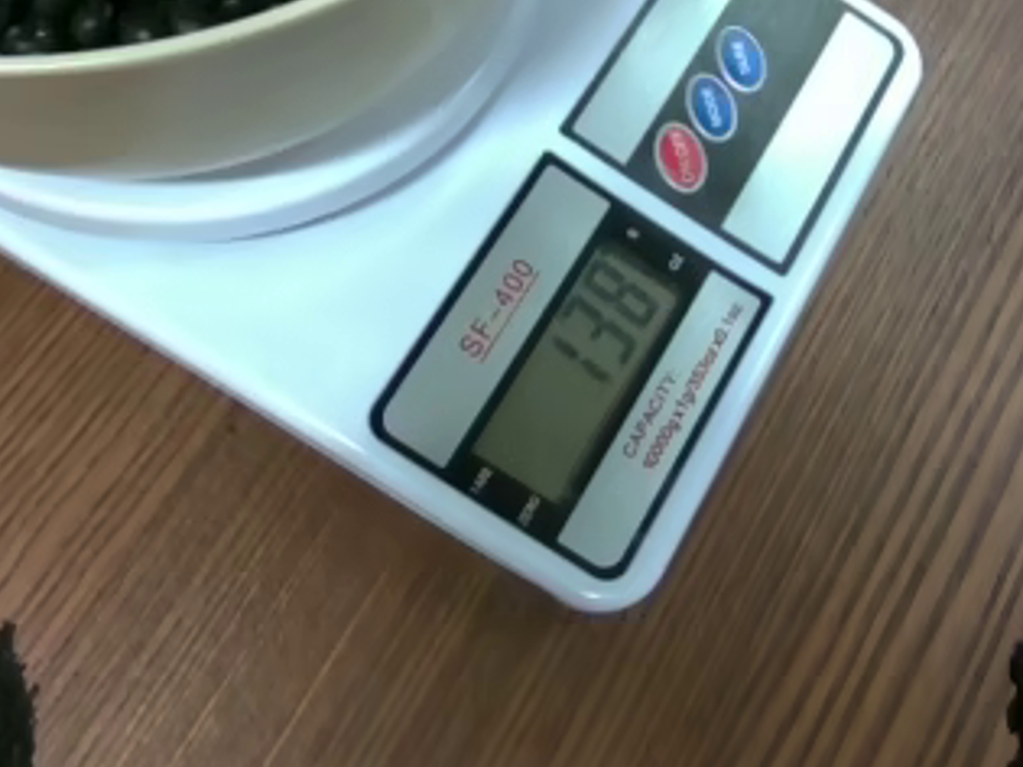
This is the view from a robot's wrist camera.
<question>So how long's the display located at (612, 323) (millimeters)? Digits only.</question>
<answer>50</answer>
<question>How much is the width of the display located at (612, 323) (millimeters)? Digits only.</question>
<answer>20</answer>
<question>Depth reading at the scale (millimeters)? Digits only.</question>
<answer>208</answer>
<question>Please report the distance between the lens and the display located at (612, 323). Report lengths in millimeters. Digits only.</question>
<answer>211</answer>
